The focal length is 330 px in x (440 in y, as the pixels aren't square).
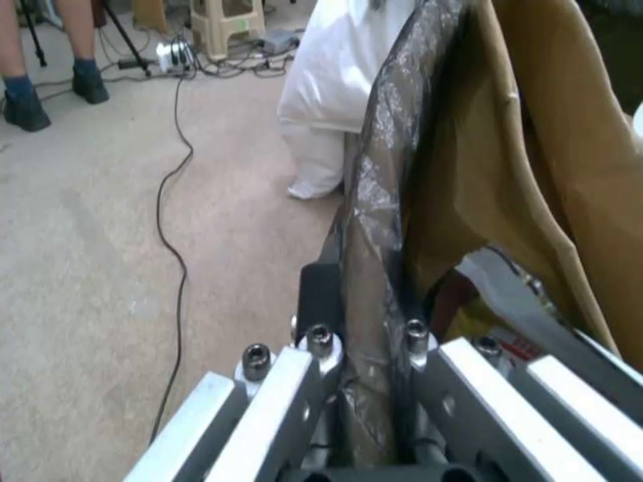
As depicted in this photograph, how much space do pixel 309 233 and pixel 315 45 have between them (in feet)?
1.14

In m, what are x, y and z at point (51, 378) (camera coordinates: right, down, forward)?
(-0.510, 0.191, 0.617)

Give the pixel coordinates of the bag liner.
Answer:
[375, 221]

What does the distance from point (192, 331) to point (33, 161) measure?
914mm

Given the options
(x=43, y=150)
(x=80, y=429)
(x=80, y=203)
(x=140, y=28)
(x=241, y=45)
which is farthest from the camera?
(x=140, y=28)

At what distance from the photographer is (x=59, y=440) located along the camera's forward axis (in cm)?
54.7

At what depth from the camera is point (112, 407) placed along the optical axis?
0.58 meters

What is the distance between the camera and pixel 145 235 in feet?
2.89

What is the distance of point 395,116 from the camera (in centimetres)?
13.5

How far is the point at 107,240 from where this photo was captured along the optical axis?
868 mm

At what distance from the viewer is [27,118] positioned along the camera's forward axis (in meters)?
1.26

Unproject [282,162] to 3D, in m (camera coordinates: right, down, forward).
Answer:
(-0.133, -0.208, 1.122)

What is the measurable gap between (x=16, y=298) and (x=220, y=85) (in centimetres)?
109.7

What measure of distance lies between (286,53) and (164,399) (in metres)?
1.68

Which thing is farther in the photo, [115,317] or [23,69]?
[23,69]

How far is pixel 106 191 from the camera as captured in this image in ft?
3.31

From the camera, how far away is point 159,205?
0.97m

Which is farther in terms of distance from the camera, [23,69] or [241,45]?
[241,45]
